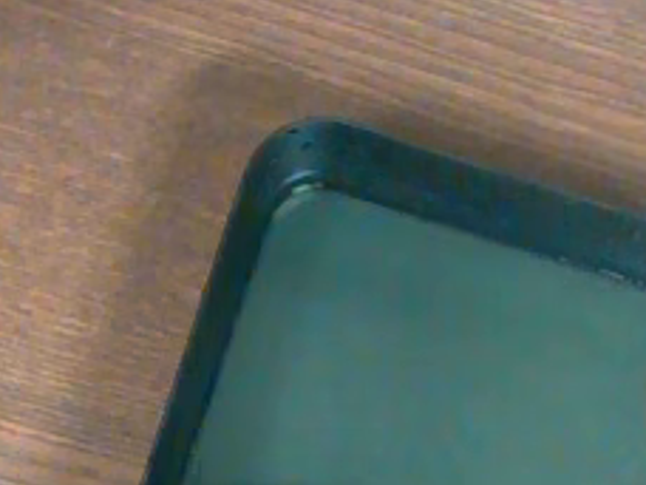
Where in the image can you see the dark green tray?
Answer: (522,407)
